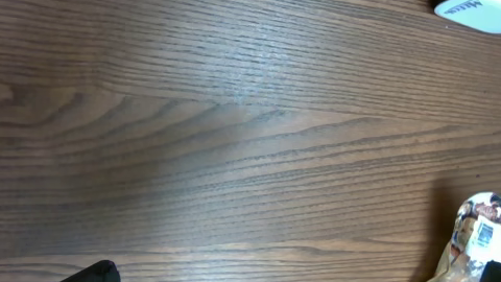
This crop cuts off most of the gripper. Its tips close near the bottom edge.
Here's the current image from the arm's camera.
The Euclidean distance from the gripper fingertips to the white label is 278 mm.
